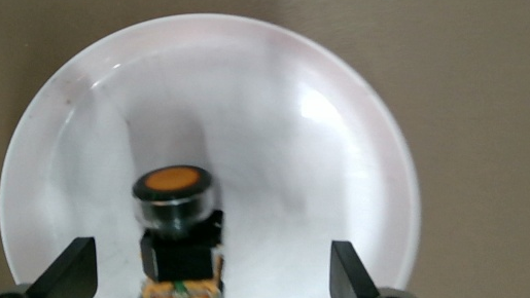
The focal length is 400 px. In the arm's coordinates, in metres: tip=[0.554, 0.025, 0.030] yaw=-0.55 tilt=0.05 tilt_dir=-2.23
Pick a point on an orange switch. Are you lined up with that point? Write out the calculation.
Orange switch: pixel (177, 244)
Where the gripper would land: (217, 250)
Offset right in the picture ≈ -0.017 m
Offset up in the picture ≈ 0.004 m
Picture right, in the arm's axes = (cos(yaw), sin(yaw)) = (cos(-0.55), sin(-0.55)) = (0.853, -0.523)
Picture up, in the arm's axes = (-sin(yaw), cos(yaw)) = (0.523, 0.853)
Move = offset right × picture right + offset up × picture up = -0.017 × (0.853, -0.523) + 0.004 × (0.523, 0.853) = (-0.012, 0.012) m
New position = tip + move = (0.554, 0.025) + (-0.012, 0.012) = (0.542, 0.037) m
Length of the move = √((-0.012)² + 0.012²) = 0.017 m
Lined up (within 0.02 m)? 0.017 < 0.02, so yes
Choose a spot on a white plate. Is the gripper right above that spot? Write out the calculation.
White plate: pixel (323, 146)
Where the gripper would land: (217, 250)
Offset right in the picture ≈ 0.047 m
Offset up in the picture ≈ 0.037 m
Picture right, in the arm's axes = (cos(yaw), sin(yaw)) = (cos(-0.55), sin(-0.55)) = (0.853, -0.523)
Picture up, in the arm's axes = (-sin(yaw), cos(yaw)) = (0.523, 0.853)
Move = offset right × picture right + offset up × picture up = 0.047 × (0.853, -0.523) + 0.037 × (0.523, 0.853) = (0.059, 0.007) m
New position = tip + move = (0.554, 0.025) + (0.059, 0.007) = (0.613, 0.032) m
Length of the move = √(0.059² + 0.007²) = 0.059 m
Lined up (within 0.02 m)? 0.059 ≥ 0.02, so no
